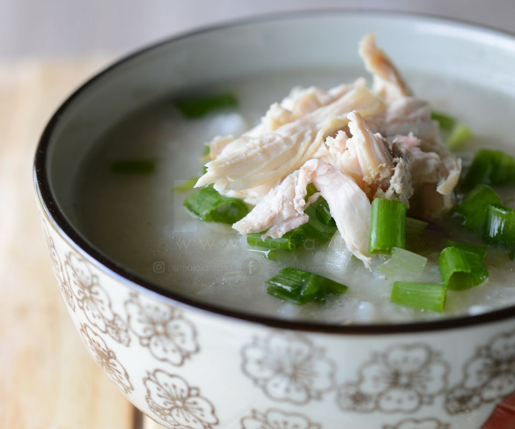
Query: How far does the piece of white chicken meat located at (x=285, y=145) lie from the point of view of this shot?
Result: 183 mm.
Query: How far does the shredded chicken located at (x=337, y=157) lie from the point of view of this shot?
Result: 177 mm.
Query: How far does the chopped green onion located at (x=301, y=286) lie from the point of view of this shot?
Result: 166 mm.
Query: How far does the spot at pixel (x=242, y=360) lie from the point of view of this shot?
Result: 144 mm.
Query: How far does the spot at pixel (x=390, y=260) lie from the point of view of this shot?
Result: 167 mm.
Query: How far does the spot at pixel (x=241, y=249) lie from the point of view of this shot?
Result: 180 mm.
